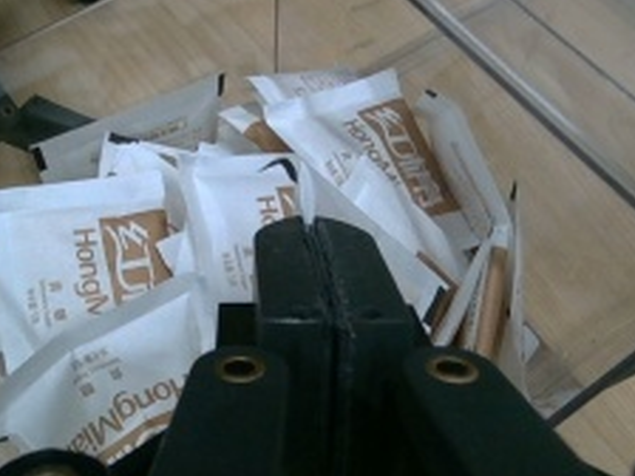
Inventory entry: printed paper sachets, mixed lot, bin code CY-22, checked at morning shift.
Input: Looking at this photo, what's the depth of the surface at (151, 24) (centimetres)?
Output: approximately 17.8 centimetres
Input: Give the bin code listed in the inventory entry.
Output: CY-22
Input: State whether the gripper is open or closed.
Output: The gripper is closed.
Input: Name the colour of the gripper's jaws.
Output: Black
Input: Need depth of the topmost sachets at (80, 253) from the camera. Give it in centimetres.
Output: approximately 16.1 centimetres
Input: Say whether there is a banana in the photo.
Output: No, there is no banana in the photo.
